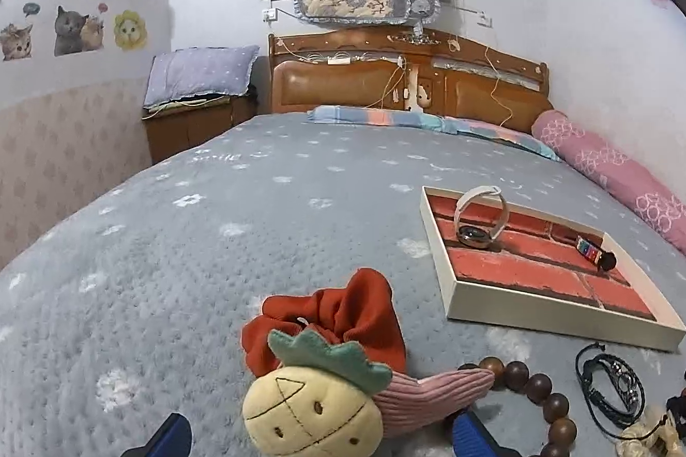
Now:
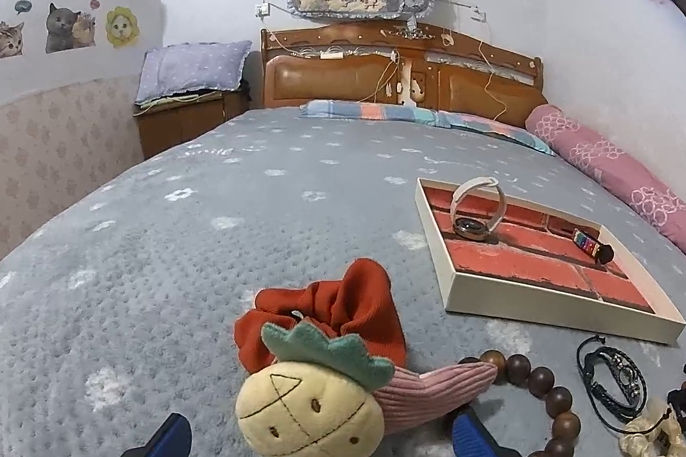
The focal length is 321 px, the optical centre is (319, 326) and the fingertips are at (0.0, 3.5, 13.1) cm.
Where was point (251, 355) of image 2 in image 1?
[258, 359]
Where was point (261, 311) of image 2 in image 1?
[268, 318]
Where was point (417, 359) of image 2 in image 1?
[417, 364]
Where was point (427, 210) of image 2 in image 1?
[430, 218]
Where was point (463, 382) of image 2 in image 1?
[461, 388]
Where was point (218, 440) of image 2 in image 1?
[225, 440]
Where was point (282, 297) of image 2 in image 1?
[288, 304]
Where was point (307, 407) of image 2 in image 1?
[310, 409]
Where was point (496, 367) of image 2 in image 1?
[493, 374]
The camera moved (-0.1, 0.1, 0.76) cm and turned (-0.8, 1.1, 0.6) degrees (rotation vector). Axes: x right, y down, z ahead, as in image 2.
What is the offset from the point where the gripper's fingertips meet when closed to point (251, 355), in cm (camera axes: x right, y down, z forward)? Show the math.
Match in image 1: (258, 359)
Lens distortion: small
With the camera's turn undone = (258, 359) rotated by (0.8, -1.1, -0.6) degrees = (252, 355)
Parallax in x = 252 − 251 = 1 px, too small to triangulate
Estimated depth ≈ 15.6 cm
Right of the camera = (x − centre x) × depth / focal length = (251 − 319) × 15.6 / 321 = -3.3 cm
Down from the camera = (y − centre y) × depth / focal length = (355 − 326) × 15.6 / 321 = 1.4 cm
From the fingertips = (right, down, depth) − fingertips = (-3.3, 1.4, 15.6) − (0.0, 3.5, 13.1) = (-3.3, -2.1, 2.5) cm
Between the fingers? no
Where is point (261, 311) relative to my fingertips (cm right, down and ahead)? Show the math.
Match in image 1: (268, 318)
Lens distortion: small
With the camera's turn undone = (268, 318) rotated by (0.8, -1.1, -0.6) degrees = (262, 314)
Parallax in y = 314 − 311 = 3 px, too small to triangulate
Estimated depth ≈ 17.1 cm
Right of the camera = (x − centre x) × depth / focal length = (261 − 319) × 17.1 / 321 = -3.1 cm
Down from the camera = (y − centre y) × depth / focal length = (311 − 326) × 17.1 / 321 = -0.8 cm
From the fingertips = (right, down, depth) − fingertips = (-3.1, -0.8, 17.1) − (0.0, 3.5, 13.1) = (-3.1, -4.3, 4.0) cm
Between the fingers? no
